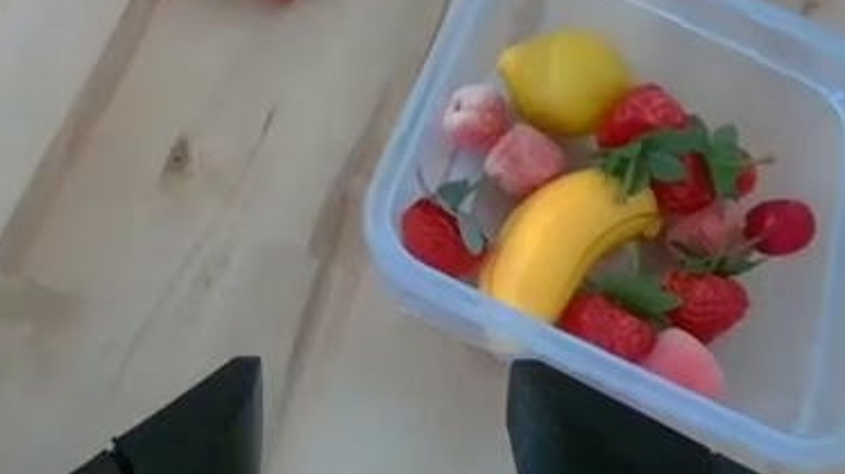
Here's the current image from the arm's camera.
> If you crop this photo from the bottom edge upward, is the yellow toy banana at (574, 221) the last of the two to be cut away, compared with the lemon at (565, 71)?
no
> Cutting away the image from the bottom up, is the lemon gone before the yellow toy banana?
no
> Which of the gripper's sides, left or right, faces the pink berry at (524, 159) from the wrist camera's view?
right
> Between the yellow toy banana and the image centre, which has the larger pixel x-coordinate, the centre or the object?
the object
